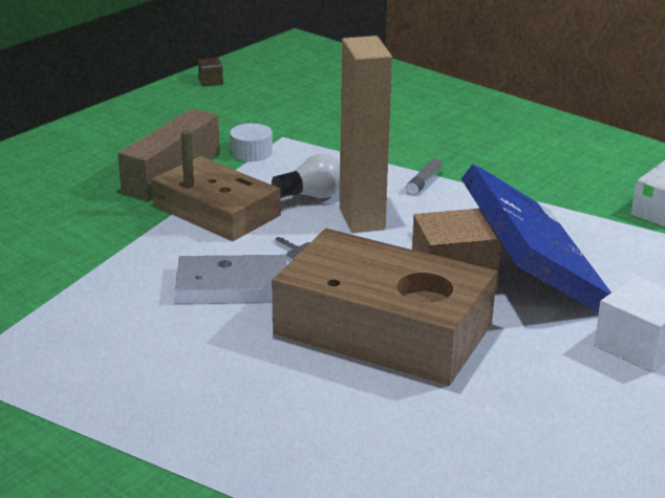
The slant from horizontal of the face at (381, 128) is 90°.
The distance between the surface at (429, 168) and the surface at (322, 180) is 3 inches.
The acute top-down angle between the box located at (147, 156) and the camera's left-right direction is 60°.
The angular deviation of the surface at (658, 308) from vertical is 90°.
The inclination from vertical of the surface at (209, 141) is 0°.
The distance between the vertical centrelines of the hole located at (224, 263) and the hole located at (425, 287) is 5 inches.
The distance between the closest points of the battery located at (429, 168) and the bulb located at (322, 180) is 2 inches.
